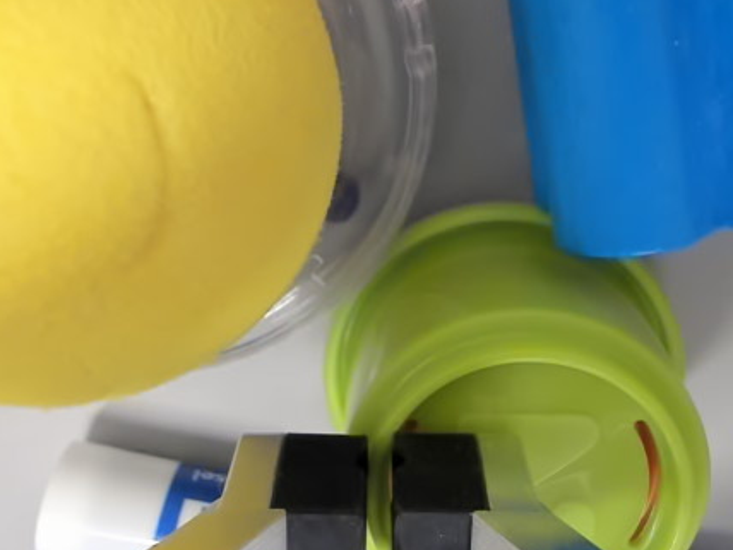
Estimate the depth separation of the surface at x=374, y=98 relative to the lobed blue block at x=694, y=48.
2.5cm

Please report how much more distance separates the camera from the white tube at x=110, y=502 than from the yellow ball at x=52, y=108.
5.9cm

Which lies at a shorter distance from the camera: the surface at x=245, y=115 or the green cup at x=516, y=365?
The surface at x=245, y=115

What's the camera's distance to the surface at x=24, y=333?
8.0cm

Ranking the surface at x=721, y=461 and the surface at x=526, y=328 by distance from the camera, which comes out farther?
The surface at x=721, y=461

